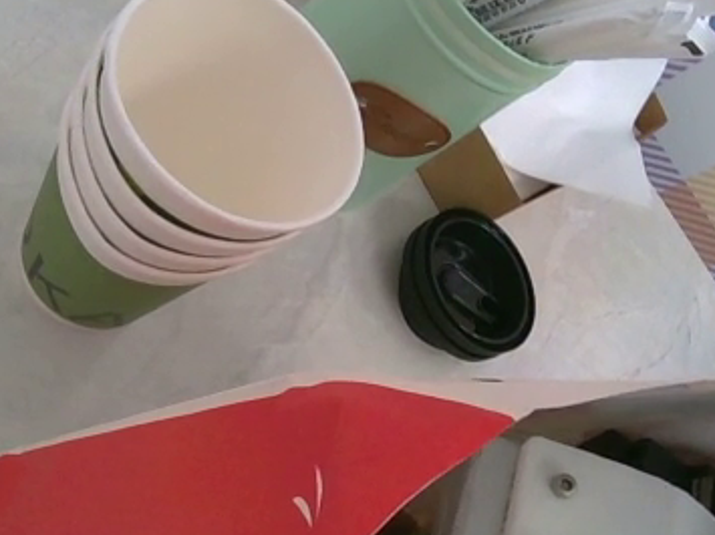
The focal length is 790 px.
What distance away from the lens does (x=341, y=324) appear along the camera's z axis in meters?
0.44

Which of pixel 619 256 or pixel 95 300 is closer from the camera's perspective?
pixel 95 300

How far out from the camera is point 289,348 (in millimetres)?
412

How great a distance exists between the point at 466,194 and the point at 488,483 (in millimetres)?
326

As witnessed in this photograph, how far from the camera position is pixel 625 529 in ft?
0.59

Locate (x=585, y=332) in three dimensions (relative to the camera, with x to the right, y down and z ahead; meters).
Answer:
(0.159, 0.047, 0.564)

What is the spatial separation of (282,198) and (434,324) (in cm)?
19.1

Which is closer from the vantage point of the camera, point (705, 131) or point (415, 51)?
point (415, 51)

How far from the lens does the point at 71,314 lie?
32.5 centimetres

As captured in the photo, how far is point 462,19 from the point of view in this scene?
33.3cm

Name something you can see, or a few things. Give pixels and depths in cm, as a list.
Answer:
- loose black lid [466,282]: 48.0 cm

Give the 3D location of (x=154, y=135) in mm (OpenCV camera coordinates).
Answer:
(-77, -50, 300)

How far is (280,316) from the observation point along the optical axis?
416 mm

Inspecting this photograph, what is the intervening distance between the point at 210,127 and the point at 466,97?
127 millimetres

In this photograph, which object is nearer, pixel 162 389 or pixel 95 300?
pixel 95 300

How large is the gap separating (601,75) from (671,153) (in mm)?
184

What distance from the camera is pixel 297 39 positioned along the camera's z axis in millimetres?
272

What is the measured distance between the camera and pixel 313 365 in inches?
16.41
